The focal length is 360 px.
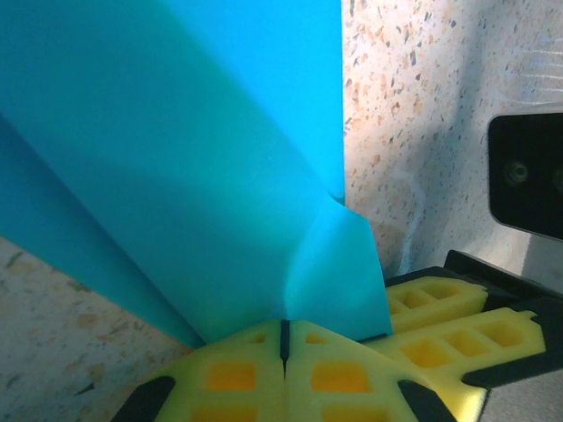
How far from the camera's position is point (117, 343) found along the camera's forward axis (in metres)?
0.064

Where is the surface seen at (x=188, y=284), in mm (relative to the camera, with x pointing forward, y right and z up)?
(68, -18, -14)

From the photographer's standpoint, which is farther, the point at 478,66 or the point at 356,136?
the point at 478,66

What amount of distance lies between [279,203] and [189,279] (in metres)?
0.024

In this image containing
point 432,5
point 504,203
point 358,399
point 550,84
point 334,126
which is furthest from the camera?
point 550,84

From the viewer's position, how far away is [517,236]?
36.9cm

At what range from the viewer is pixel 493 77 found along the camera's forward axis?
166 millimetres

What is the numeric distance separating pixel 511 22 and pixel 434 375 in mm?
164

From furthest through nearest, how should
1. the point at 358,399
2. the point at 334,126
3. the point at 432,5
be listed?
the point at 432,5, the point at 334,126, the point at 358,399

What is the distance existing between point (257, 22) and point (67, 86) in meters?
0.033

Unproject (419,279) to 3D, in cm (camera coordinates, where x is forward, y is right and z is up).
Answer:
(12.7, 5.0, -2.5)

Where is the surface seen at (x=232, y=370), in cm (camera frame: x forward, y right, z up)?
(7.2, -1.0, -3.2)

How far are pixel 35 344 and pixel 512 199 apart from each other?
5.58 inches

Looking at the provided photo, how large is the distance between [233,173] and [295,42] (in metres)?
0.028

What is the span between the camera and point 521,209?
123 mm

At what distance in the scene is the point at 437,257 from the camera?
0.614 feet

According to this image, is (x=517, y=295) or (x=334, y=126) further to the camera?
(x=517, y=295)

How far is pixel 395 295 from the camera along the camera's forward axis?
11.9cm

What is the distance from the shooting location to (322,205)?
8.6cm

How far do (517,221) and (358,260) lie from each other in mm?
68

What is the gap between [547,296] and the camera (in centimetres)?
11.5

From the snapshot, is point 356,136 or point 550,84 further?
point 550,84

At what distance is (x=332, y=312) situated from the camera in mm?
98
